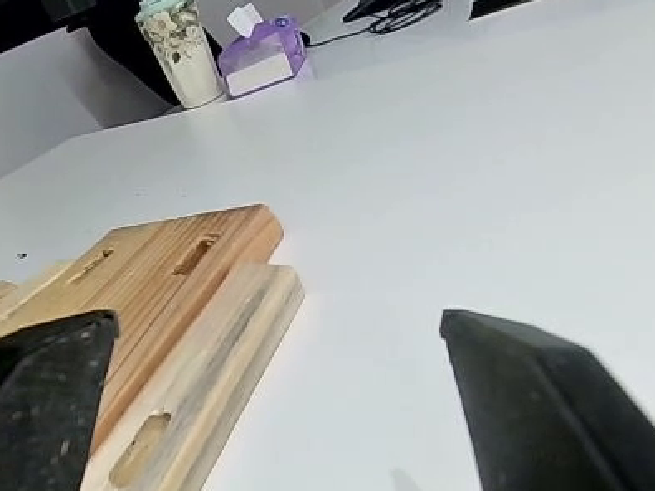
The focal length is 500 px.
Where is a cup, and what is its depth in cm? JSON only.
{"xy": [168, 17], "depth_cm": 67.8}
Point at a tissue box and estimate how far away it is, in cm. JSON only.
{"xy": [264, 58], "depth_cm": 66.2}
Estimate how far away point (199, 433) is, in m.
0.172
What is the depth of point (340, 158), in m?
0.371
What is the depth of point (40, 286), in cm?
31.9
